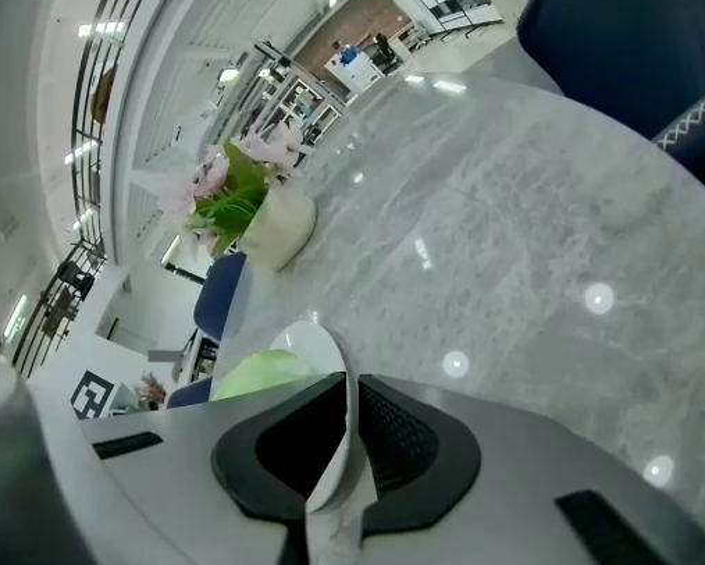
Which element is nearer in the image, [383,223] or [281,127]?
[383,223]

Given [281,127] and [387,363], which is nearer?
[387,363]

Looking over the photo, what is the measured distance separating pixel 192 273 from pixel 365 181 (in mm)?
7682

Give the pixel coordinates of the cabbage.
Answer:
[259,370]

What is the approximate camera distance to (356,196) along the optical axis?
0.229m

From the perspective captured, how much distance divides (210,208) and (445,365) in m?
0.281

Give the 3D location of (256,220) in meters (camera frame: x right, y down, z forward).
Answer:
(-0.124, -0.079, 0.251)

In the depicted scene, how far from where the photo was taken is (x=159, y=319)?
397.8 cm

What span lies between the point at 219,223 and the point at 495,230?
0.948 feet

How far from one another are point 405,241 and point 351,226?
0.082 meters

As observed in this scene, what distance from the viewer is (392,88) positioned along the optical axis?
32.0 cm

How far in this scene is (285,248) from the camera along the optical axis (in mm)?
280

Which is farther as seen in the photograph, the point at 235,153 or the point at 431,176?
the point at 235,153

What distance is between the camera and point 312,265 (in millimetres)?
242

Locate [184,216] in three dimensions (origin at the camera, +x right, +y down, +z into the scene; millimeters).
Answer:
(-195, -75, 199)

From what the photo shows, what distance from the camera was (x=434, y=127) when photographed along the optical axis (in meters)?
0.172

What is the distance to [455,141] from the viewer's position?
14.3 centimetres

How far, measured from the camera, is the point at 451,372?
0.089 metres
